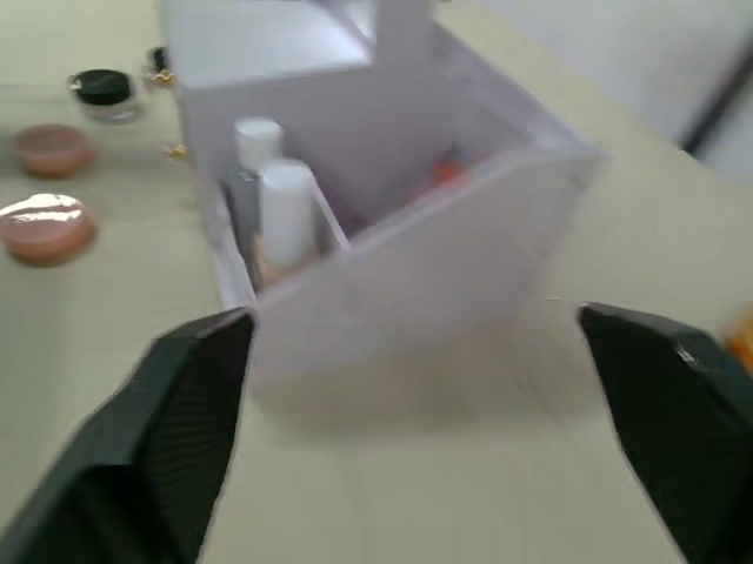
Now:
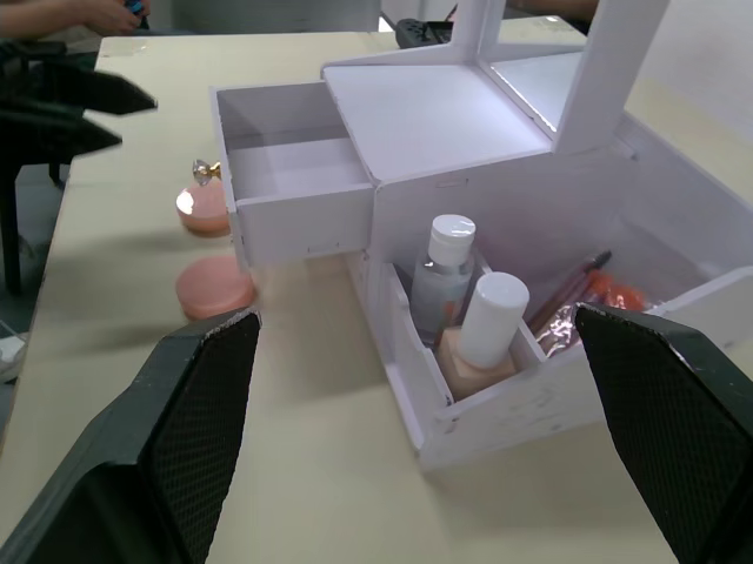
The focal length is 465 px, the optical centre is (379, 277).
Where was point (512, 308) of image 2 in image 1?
[295, 194]
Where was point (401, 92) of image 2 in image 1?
[237, 18]
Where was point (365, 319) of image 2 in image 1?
[210, 252]
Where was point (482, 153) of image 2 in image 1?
[302, 67]
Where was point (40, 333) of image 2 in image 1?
out of view
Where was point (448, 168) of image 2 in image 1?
[259, 77]
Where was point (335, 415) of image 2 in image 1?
hidden
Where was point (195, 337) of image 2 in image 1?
on the gripper
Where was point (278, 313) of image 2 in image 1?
[117, 249]
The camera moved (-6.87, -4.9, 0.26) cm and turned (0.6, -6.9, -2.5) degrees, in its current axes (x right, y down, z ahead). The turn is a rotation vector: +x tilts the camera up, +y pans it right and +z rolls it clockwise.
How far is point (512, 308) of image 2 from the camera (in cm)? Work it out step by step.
Match in image 1: (295, 194)
Lens distortion: small
With the camera's turn undone = (295, 194) rotated by (-0.6, 6.9, 2.5) degrees = (355, 198)
Shift in x = 355 − 512 = -157 px
Pixels from centre = 355 − 379 = -24 px
Depth = (focal length × move right − pixels from centre × move ahead) / shift = (465 × (-6.87) − (-24) × 0.26) / (-157) = (-3194.55 − (-6.24)) / (-157) = -3188.31 / (-157) = 20.3 cm
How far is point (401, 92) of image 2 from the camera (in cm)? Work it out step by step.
Match in image 1: (237, 18)
Lens distortion: small
With the camera's turn undone = (237, 18) rotated by (-0.6, 6.9, 2.5) degrees = (308, 27)
Shift in x = 308 − 401 = -93 px
Pixels from centre = 308 − 379 = -71 px
Depth = (focal length × move right − pixels from centre × move ahead) / shift = (465 × (-6.87) − (-71) × 0.26) / (-93) = (-3194.55 − (-18.46)) / (-93) = -3176.09 / (-93) = 34.2 cm
